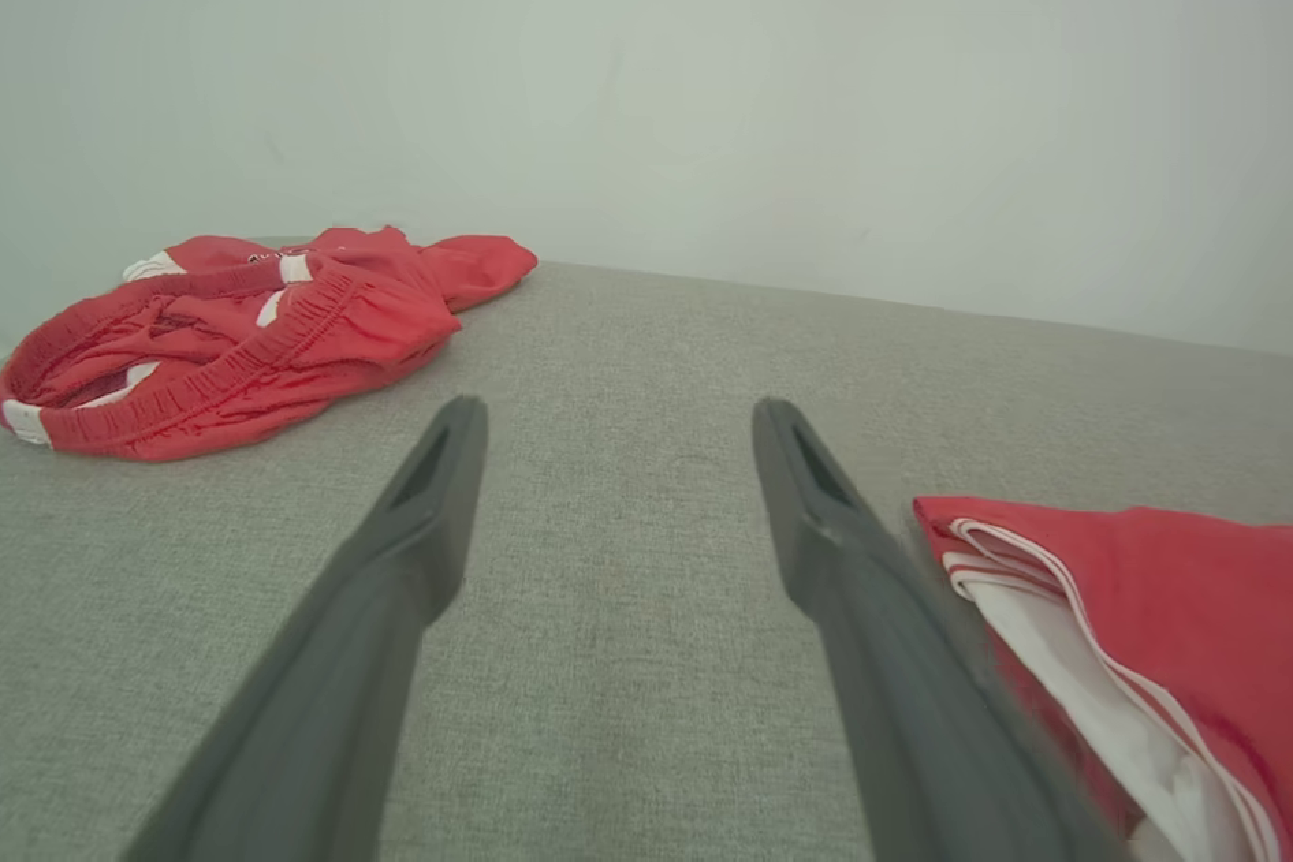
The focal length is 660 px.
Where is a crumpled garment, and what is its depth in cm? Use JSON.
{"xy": [267, 335], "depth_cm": 28.9}
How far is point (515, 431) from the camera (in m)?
0.298
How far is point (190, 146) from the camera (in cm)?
64.9
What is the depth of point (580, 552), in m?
0.246
